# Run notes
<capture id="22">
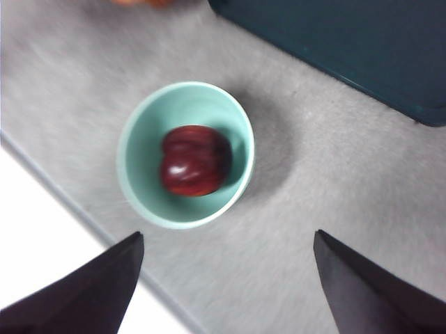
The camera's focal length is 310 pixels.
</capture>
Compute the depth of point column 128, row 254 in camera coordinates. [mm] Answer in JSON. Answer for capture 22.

{"value_mm": 105}

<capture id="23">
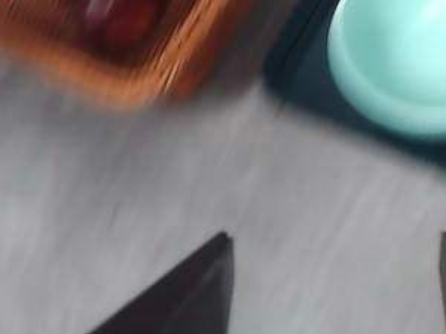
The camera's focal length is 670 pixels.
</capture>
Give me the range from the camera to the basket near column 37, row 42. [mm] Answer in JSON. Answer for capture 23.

{"value_mm": 475}

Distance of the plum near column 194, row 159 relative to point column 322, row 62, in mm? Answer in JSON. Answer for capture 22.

{"value_mm": 144}

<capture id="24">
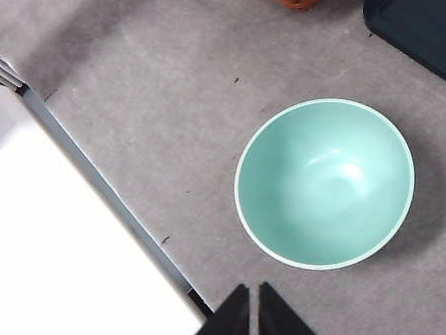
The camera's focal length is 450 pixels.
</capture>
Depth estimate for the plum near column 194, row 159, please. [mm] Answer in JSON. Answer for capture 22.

{"value_mm": 257}

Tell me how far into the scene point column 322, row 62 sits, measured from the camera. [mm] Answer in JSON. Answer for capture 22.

{"value_mm": 282}

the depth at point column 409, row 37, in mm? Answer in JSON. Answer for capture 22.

{"value_mm": 264}

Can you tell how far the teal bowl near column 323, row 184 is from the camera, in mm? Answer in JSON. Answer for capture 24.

{"value_mm": 352}

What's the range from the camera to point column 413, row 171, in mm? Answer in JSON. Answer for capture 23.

{"value_mm": 373}

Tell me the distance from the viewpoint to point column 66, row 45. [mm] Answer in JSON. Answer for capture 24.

{"value_mm": 517}

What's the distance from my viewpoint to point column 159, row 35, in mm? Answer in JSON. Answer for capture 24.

{"value_mm": 473}

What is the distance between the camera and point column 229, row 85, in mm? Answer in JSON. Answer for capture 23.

{"value_mm": 453}

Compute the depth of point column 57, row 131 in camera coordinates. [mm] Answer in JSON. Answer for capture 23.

{"value_mm": 501}

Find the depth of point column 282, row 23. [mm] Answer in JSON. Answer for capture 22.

{"value_mm": 302}

